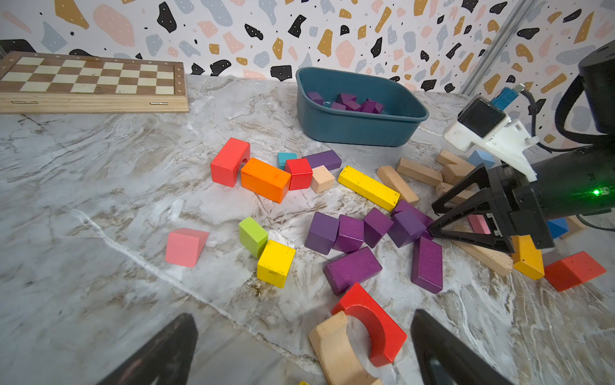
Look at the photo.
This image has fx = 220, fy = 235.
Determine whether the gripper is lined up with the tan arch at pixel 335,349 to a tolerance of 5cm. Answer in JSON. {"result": false}
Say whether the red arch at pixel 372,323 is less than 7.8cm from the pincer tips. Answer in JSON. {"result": false}
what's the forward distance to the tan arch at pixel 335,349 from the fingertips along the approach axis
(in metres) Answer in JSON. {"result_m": 0.04}
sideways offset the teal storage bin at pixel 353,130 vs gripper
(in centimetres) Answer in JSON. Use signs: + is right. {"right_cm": 8}
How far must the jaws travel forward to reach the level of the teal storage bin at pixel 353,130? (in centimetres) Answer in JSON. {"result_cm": 32}
